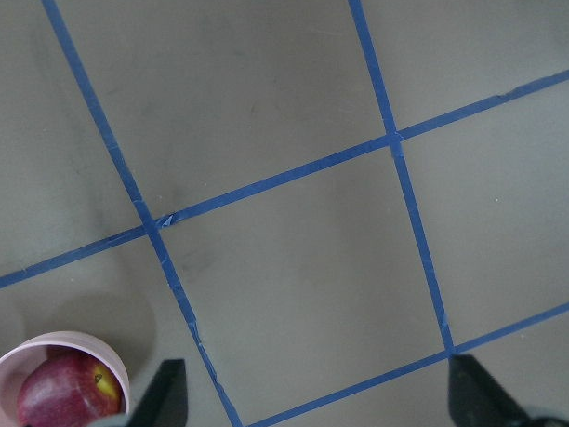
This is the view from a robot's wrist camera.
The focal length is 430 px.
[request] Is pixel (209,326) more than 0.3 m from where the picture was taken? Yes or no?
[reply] yes
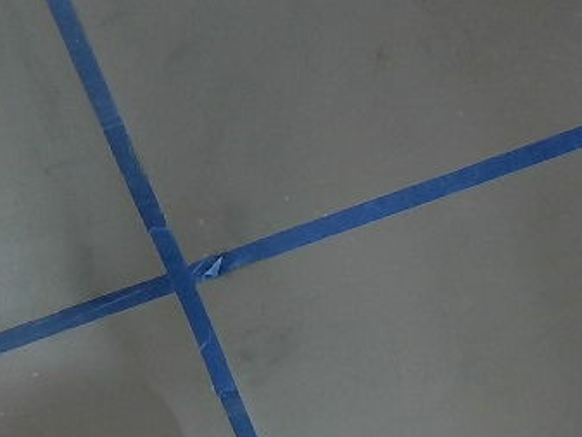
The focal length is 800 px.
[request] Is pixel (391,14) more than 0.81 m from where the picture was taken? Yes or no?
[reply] no
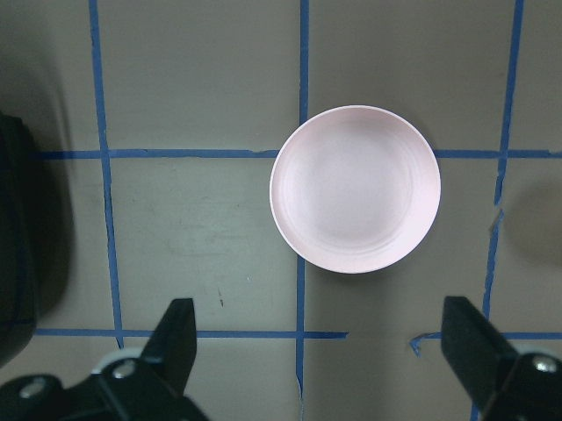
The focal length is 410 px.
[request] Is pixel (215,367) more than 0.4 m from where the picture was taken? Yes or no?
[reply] yes
